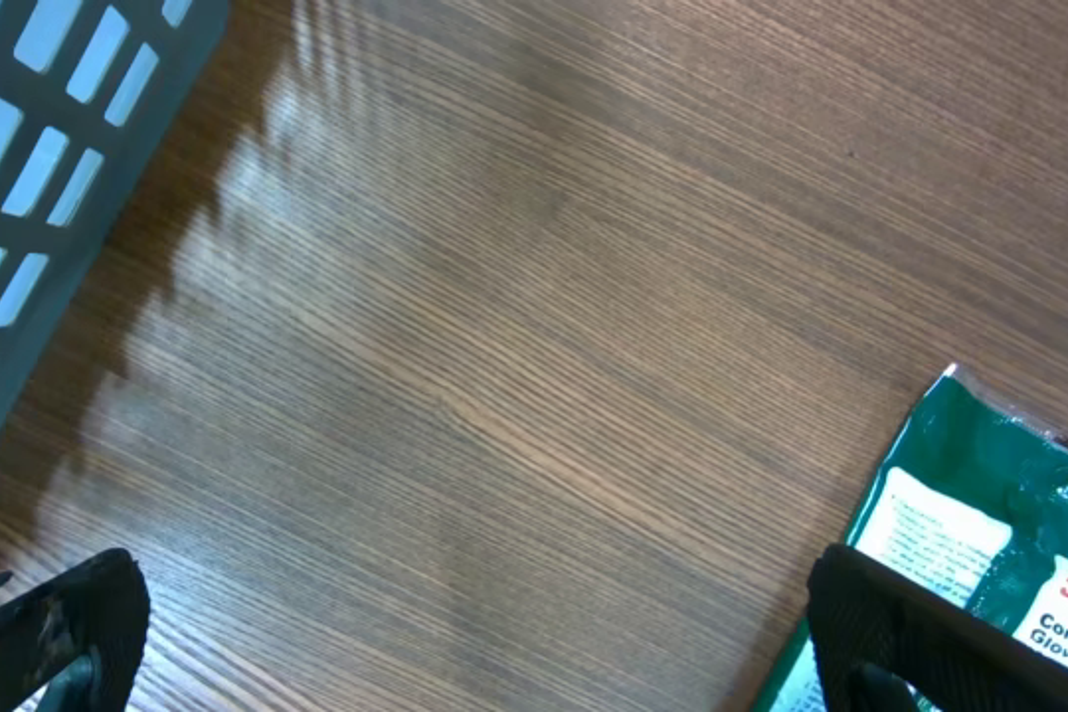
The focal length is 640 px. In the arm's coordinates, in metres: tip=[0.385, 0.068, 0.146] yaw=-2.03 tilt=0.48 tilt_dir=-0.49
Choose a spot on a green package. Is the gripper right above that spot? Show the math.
Green package: at (1015, 534)
Spot straight below the gripper: (472, 451)
Error right in the picture: about 0.215 m
Error up in the picture: about -0.030 m
Picture right, in the arm's axes = (cos(yaw), sin(yaw)) = (cos(-2.03), sin(-2.03)) = (-0.443, -0.896)
Picture up, in the arm's axes = (-sin(yaw), cos(yaw)) = (0.896, -0.443)
Move = error right * picture right + error up * picture up = 0.215 * (-0.443, -0.896) + (-0.030) * (0.896, -0.443) = (-0.122, -0.179) m
Goal = tip + move = (0.385, 0.068) + (-0.122, -0.179) = (0.263, -0.111) m
Length of the move = sqrt((-0.122)^2 + (-0.179)^2) = 0.217 m
Lined up (within 0.02 m)? 0.217 >= 0.02, so no
